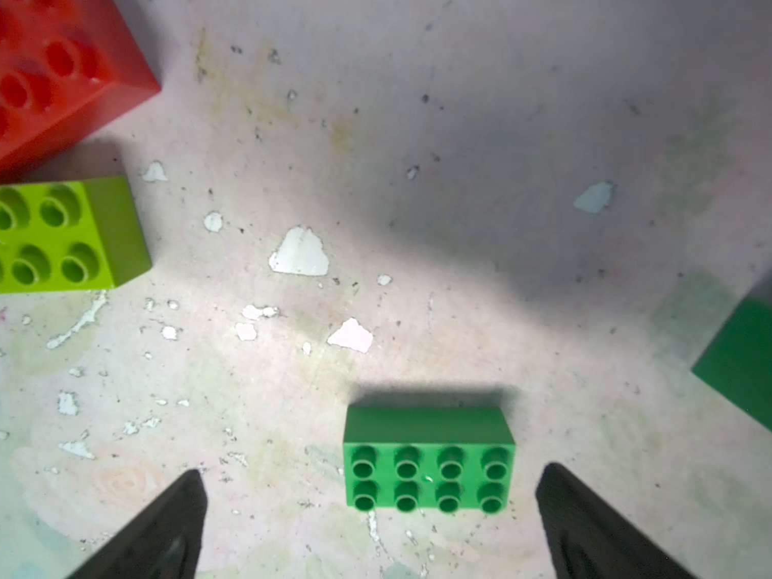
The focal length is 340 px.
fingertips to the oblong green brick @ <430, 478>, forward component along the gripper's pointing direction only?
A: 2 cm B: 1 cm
A: 2 cm

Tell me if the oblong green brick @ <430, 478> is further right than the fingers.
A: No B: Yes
B: Yes

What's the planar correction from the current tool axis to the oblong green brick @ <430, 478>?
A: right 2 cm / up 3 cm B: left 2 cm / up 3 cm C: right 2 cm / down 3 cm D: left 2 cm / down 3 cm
C: right 2 cm / down 3 cm

